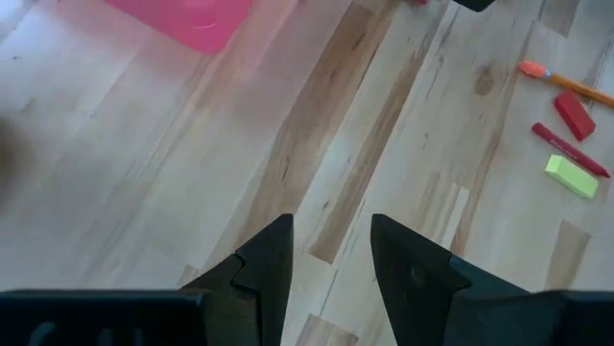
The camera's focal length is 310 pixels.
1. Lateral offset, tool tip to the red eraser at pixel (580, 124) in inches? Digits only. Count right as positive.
10
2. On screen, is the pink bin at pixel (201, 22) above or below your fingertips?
above
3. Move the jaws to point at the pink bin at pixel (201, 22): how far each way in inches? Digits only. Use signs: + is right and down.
(-3, -3)
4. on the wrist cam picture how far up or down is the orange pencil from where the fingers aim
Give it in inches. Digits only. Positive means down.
-2
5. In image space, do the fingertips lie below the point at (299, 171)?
yes
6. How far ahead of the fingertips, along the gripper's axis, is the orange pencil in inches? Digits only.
9
